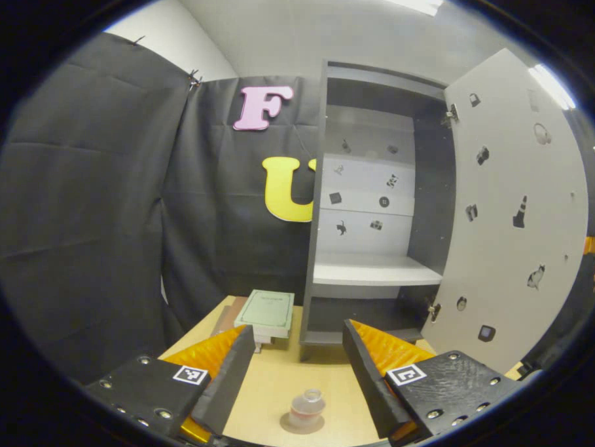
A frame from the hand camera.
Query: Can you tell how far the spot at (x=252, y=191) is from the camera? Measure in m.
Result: 0.945m.
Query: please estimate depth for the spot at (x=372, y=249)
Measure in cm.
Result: 74.9cm.
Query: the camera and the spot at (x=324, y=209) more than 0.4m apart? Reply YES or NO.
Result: YES.
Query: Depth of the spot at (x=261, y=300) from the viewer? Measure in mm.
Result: 752mm.
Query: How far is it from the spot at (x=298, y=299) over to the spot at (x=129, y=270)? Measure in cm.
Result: 83.6cm.
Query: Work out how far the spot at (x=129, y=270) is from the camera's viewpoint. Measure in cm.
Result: 70.3cm.
